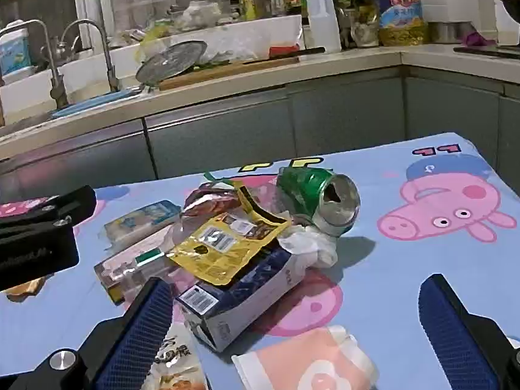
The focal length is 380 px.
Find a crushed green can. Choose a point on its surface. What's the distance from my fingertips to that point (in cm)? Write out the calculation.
Where the fingertips would meet: at (298, 291), depth ≈ 12.9 cm
Crushed green can: at (318, 198), depth ≈ 35.7 cm
Ahead = object depth - fingertip depth = 35.7 - 12.9 = 22.8 cm
Right of the fingertips ≈ 2.1 cm
Down from the fingertips ≈ -2.5 cm
Total distance = sqrt(ahead^2 + right^2 + down^2) = sqrt(22.8^2 + 2.1^2 + (-2.5)^2) = 23.0 cm
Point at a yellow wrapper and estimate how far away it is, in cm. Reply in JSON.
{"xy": [223, 248], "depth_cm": 34.1}
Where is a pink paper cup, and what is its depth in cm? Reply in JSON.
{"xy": [313, 383], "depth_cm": 22.3}
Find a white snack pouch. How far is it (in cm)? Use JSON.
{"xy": [172, 376], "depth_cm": 26.7}
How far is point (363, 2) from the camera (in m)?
1.366
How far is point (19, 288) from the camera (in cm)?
38.3
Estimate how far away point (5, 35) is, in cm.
105.3
